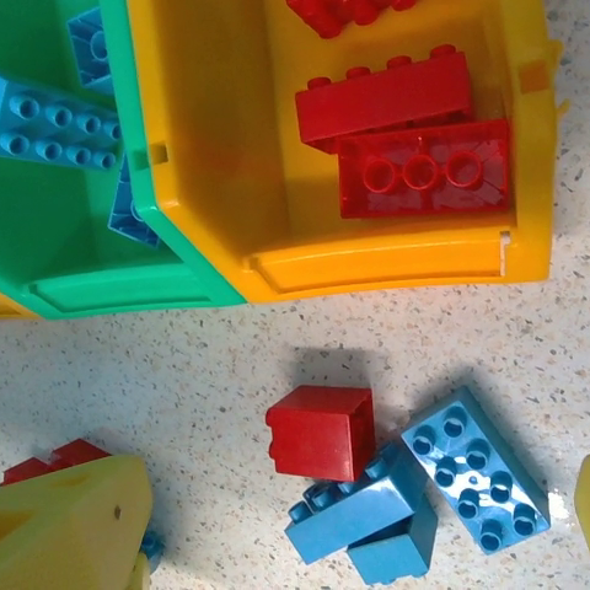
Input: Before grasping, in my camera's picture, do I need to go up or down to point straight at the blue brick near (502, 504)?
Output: Down
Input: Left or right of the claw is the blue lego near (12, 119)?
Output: Left
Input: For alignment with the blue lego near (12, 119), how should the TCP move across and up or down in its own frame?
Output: 143 millimetres left and 52 millimetres up
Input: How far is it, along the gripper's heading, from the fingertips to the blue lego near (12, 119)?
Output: 141 millimetres
